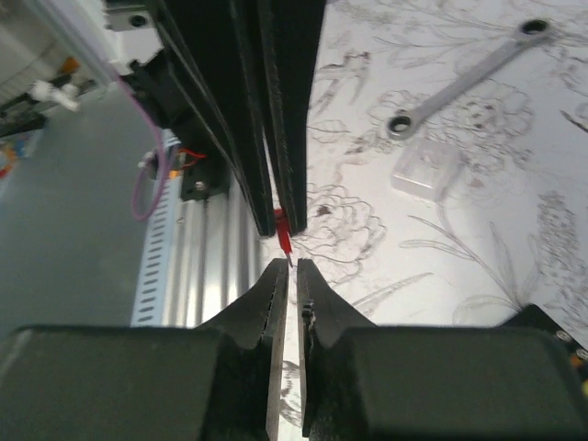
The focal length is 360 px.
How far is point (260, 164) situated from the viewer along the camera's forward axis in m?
0.110

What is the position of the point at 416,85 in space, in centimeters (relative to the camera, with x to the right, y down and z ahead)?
(15.0, -17.1, 45.0)

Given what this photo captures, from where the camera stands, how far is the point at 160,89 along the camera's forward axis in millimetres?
429

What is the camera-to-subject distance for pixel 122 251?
0.464 metres

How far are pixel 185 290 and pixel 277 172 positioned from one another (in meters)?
0.317

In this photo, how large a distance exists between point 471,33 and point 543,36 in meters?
0.085

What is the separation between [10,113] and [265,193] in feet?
2.847

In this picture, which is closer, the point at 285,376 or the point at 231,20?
the point at 231,20

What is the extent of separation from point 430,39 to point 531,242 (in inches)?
12.83

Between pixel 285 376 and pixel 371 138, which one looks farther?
pixel 371 138

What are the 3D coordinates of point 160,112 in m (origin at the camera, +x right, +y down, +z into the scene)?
(-0.172, -0.139, 0.453)

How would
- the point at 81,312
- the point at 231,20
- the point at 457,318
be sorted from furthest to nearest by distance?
the point at 81,312 > the point at 457,318 > the point at 231,20

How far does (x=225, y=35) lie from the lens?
8.9cm

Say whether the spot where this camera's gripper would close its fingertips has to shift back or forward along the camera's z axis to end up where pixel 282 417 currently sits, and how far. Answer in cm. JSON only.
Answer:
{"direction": "forward", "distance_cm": 14.8}

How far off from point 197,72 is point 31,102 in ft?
3.030

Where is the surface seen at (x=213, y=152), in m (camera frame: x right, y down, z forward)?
(-0.111, -0.093, 0.481)

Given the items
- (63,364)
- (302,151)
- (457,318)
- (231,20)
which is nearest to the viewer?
(63,364)

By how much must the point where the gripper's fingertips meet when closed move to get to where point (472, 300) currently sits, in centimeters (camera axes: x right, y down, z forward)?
(15.0, 4.6, 14.6)

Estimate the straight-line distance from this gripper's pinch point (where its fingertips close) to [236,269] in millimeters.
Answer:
253

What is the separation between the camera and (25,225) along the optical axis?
57.4 cm

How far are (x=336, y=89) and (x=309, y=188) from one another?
0.170 metres

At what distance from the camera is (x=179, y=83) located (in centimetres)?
13.9

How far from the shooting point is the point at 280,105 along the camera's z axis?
102mm

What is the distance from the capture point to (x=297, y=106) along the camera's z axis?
0.103 m

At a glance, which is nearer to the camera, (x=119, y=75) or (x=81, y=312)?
(x=119, y=75)

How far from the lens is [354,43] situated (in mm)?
544

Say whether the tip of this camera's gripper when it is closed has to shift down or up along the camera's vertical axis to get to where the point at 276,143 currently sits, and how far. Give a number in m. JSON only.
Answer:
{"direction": "up", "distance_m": 0.042}
